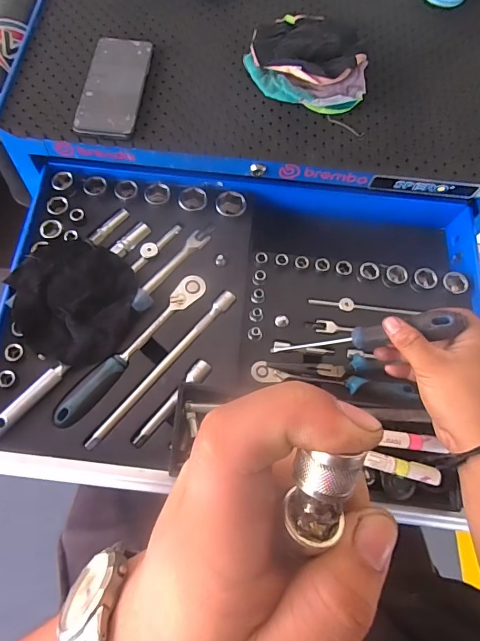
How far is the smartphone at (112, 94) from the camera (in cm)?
53.1
